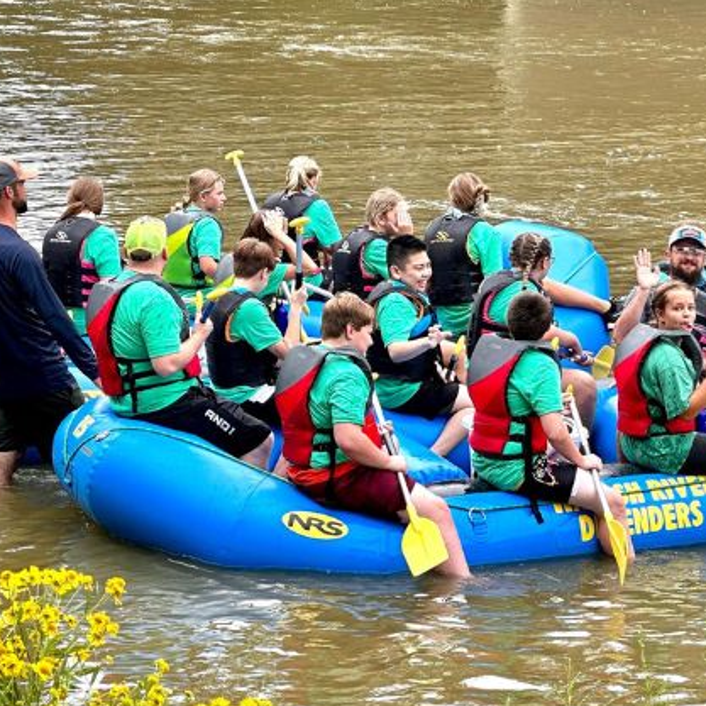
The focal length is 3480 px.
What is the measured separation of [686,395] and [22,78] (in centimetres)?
2494

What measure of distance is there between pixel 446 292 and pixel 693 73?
71.9ft

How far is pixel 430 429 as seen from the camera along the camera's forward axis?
1674cm

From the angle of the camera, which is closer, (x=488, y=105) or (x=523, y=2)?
(x=488, y=105)

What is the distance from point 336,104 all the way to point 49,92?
332 cm

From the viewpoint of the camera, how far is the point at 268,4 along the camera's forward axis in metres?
50.4

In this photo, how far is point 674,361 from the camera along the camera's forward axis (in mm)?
14568

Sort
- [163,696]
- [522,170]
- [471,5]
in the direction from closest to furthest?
[163,696] → [522,170] → [471,5]

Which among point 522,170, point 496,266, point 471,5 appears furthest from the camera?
point 471,5

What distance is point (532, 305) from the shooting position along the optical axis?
14157 millimetres

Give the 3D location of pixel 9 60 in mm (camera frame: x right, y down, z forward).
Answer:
(-4076, -3473, 41333)

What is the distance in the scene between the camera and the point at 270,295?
16.7 meters

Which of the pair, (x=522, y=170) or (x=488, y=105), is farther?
(x=488, y=105)

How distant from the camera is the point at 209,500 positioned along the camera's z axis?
14.3m

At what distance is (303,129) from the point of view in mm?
33558

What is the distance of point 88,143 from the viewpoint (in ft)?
106

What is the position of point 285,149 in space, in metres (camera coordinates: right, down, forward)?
(-0.62, -1.85, 31.69)

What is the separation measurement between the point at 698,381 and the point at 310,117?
19.9 m

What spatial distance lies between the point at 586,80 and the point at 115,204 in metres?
12.5

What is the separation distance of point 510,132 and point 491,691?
21747 mm

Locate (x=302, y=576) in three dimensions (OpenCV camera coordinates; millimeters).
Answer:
(-207, 913, 14217)

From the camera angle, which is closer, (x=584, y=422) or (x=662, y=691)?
(x=662, y=691)

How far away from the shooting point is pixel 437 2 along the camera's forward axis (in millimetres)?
50840
